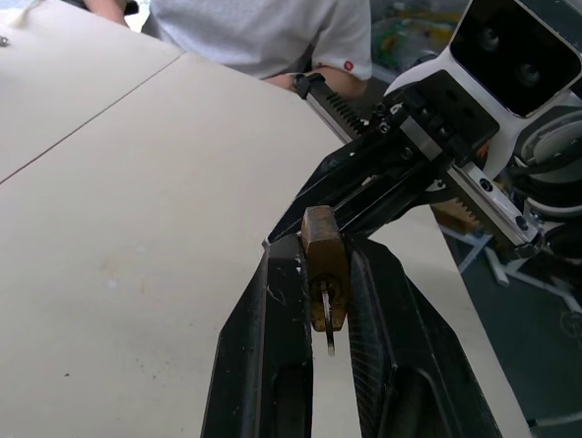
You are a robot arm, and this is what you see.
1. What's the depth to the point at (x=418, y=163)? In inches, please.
5.9 inches
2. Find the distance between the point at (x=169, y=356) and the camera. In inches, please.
7.9 inches
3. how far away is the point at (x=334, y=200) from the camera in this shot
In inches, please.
5.6 inches
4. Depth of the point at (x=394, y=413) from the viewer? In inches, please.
2.4 inches
